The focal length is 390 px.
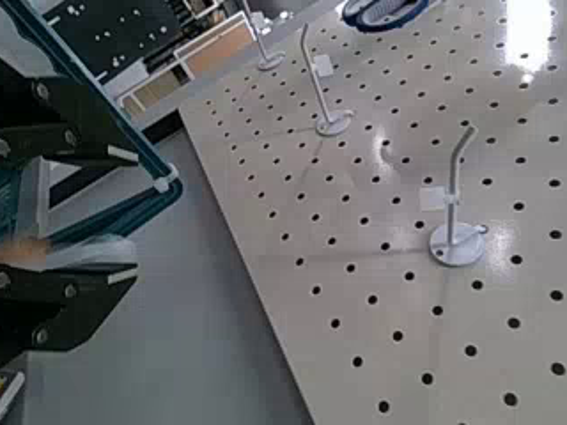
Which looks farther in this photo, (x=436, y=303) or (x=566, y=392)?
(x=436, y=303)

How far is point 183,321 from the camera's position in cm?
33.4

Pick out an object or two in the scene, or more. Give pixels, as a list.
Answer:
- trowel (82, 254)

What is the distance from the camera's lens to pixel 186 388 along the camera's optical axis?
295 mm

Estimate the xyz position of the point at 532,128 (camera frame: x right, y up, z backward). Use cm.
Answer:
(18.6, 6.3, -27.9)

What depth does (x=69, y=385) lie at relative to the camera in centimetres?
34.3

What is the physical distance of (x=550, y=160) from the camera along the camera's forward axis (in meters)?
0.259

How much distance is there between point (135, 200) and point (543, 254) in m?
0.256

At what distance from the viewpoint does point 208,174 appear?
1.314 feet

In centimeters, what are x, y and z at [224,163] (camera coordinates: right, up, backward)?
(-6.1, 5.1, -40.0)

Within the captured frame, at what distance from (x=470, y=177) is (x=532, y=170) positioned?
40mm

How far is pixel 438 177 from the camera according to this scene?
0.938 feet

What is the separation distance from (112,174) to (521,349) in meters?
0.507

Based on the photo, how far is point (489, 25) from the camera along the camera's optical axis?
0.368 metres

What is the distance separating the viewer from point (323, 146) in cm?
35.7

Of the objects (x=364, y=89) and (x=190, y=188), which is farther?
(x=190, y=188)

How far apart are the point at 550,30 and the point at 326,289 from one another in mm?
307

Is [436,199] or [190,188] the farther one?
[190,188]
